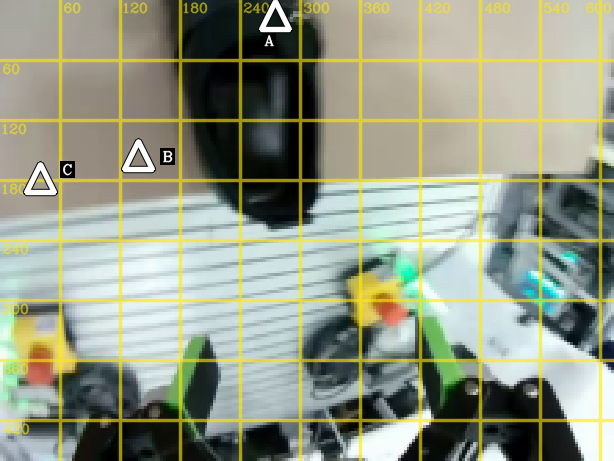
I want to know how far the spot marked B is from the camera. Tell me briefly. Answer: In this image, the depth of the spot marked B is roughly 23.6 cm.
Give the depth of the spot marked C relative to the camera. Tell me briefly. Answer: The camera sees the spot marked C at a depth of 21.0 cm.
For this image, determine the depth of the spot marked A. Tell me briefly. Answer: The camera sees the spot marked A at a depth of 14.6 cm.
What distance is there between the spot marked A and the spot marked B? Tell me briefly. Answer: The spot marked A and the spot marked B are 14.5 cm apart.
